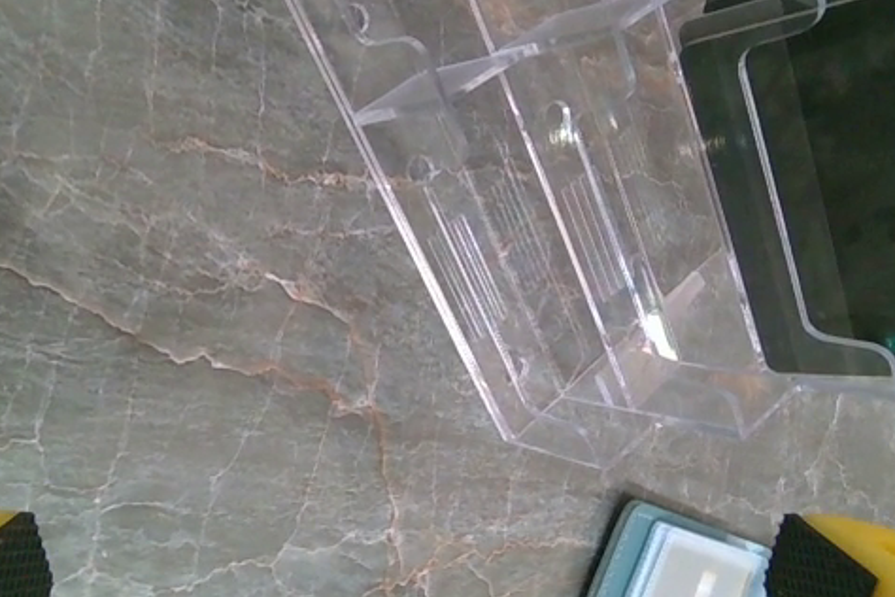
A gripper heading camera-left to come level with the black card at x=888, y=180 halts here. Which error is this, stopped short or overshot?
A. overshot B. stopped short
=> A
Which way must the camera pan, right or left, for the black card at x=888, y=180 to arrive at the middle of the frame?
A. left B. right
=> B
